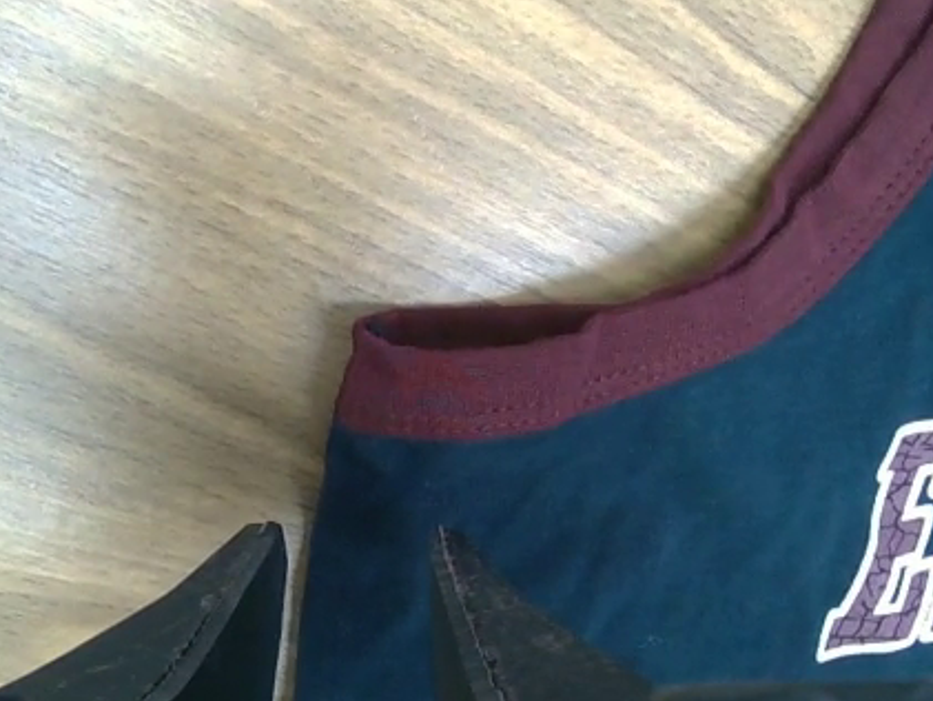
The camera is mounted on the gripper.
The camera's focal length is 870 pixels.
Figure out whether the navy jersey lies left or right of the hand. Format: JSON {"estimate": "right"}
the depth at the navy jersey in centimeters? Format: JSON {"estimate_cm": 18.0}
